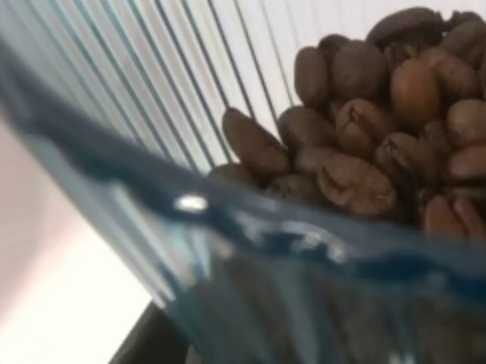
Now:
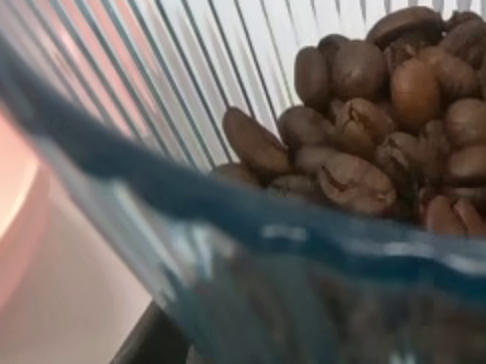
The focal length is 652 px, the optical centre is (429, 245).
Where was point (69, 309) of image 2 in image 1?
out of view
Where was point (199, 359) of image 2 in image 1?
on the gripper
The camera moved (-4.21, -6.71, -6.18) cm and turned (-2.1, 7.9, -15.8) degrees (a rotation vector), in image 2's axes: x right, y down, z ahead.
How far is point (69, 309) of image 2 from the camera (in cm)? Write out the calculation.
Match in image 1: out of view, so can't triangulate
Estimated depth: about 21.7 cm
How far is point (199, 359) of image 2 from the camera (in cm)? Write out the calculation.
Match in image 1: it moves with the camera, so can't triangulate
Estimated depth: about 8.6 cm
